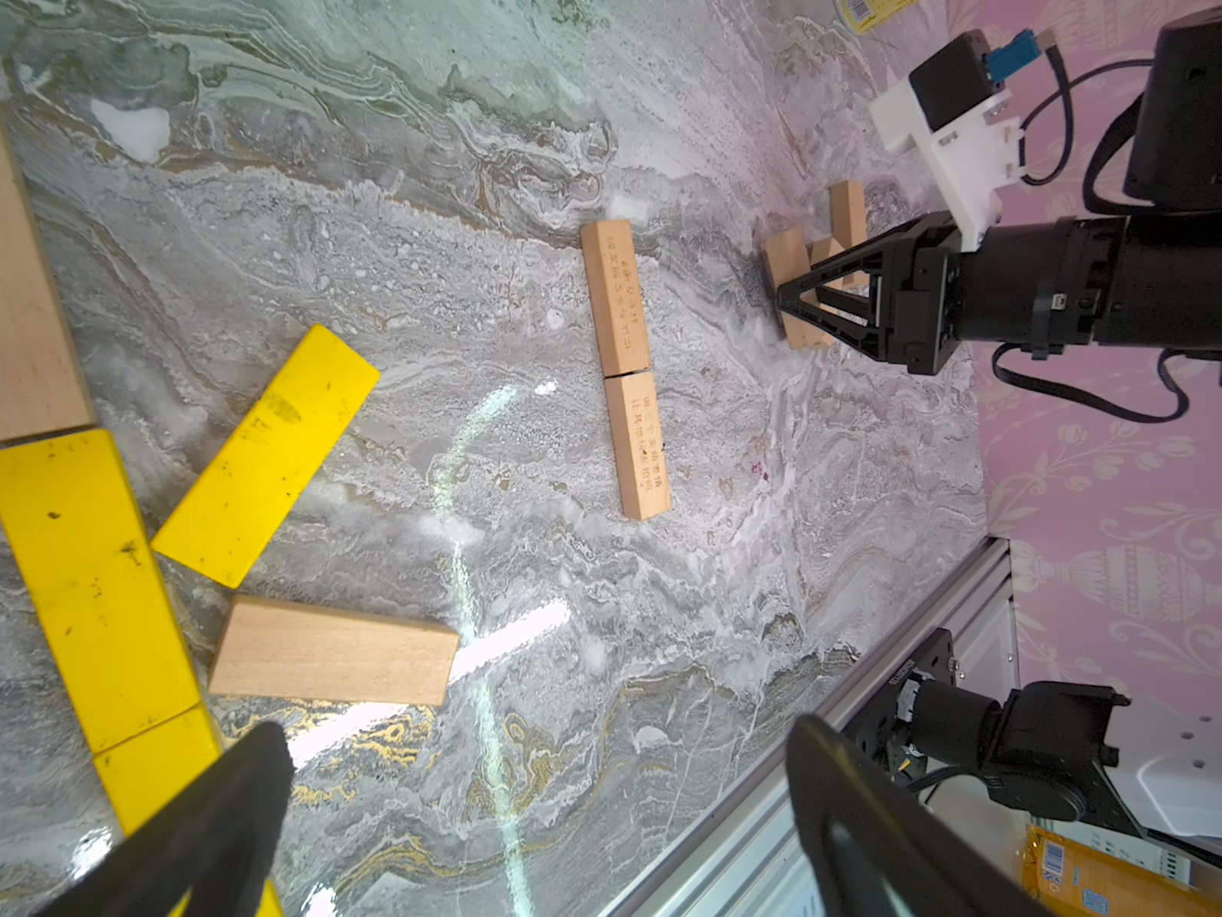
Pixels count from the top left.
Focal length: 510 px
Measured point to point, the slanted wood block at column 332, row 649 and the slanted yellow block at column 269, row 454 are seven centimetres apart.
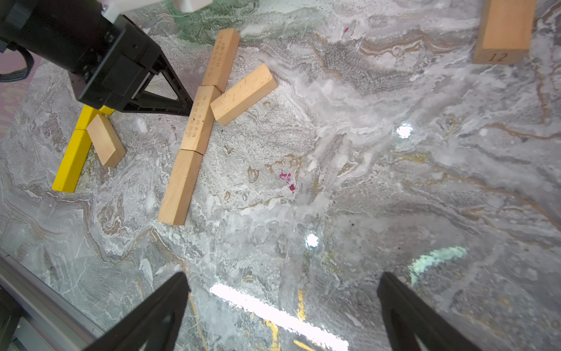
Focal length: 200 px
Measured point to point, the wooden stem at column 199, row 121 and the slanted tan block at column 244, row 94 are six centimetres apart.
